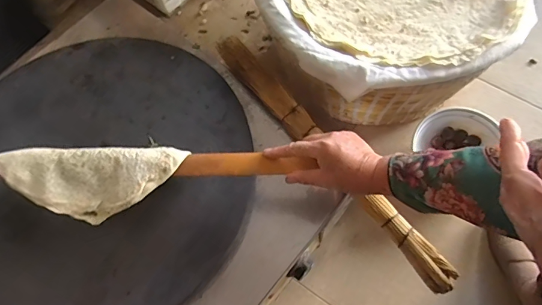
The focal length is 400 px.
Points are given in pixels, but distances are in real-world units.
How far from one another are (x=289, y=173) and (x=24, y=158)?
0.371 metres

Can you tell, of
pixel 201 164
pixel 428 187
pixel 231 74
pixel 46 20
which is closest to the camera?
pixel 428 187

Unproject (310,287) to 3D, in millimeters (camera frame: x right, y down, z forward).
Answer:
(75, 252, 758)

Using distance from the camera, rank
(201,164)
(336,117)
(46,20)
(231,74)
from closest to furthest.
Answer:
(201,164) → (231,74) → (336,117) → (46,20)

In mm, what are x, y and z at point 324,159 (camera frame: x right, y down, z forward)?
(69, 9, 518)

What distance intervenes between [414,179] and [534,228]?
0.197 meters

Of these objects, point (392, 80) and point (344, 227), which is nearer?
point (392, 80)

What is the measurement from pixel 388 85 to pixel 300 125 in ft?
0.524

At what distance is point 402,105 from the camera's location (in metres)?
0.743

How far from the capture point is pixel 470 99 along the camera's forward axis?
0.873m

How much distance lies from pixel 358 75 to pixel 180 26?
596 millimetres

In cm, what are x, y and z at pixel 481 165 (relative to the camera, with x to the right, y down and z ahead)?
(22.5, 1.4, 42.1)

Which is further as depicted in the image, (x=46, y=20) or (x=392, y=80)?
(x=46, y=20)

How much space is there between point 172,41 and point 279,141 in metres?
0.304

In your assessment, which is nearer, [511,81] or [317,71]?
[317,71]

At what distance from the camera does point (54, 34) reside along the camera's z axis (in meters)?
1.080

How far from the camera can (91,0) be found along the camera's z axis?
112.2cm

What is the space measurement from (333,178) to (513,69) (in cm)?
65.6

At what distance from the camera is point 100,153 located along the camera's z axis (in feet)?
1.891

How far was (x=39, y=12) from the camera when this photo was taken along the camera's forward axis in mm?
1036

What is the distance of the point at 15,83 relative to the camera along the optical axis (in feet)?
2.406

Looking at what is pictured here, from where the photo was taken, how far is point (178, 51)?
744 millimetres

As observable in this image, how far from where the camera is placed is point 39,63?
0.752m
